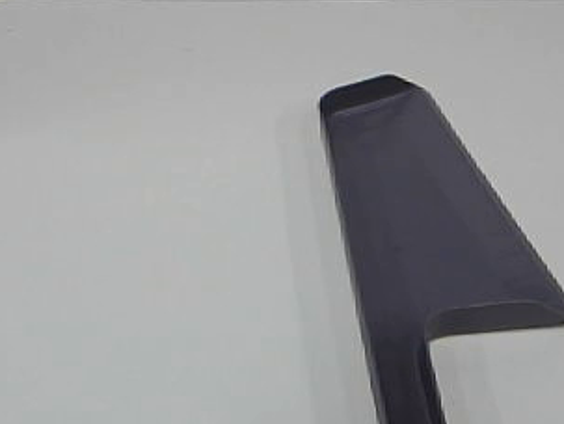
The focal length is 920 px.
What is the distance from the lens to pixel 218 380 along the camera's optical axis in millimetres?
443

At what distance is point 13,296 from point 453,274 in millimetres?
232

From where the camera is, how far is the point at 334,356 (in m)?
0.45

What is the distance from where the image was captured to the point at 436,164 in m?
0.55

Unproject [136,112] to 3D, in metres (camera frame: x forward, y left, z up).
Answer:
(0.596, 0.094, 0.064)

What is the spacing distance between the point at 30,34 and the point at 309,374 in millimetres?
355

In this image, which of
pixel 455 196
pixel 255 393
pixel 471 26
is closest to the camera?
pixel 255 393

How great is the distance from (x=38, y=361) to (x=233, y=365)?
97 millimetres

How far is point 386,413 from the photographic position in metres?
0.42

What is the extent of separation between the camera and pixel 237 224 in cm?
52.1

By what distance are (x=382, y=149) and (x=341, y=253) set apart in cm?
8.8

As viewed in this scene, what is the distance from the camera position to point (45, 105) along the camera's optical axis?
60.2 cm

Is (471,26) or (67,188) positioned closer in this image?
(67,188)

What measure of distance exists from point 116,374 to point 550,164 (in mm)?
285

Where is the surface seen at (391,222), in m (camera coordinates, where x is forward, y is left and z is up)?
(0.517, -0.062, -0.006)

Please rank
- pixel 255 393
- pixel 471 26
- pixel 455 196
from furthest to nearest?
pixel 471 26
pixel 455 196
pixel 255 393

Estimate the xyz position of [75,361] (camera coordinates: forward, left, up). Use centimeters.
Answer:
(45.2, 10.2, -7.4)

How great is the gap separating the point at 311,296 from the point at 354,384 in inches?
2.34

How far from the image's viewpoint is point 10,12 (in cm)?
68.1

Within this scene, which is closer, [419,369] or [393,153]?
[419,369]

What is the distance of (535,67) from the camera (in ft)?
2.04

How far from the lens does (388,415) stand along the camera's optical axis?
0.42 metres

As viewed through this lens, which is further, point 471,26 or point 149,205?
point 471,26
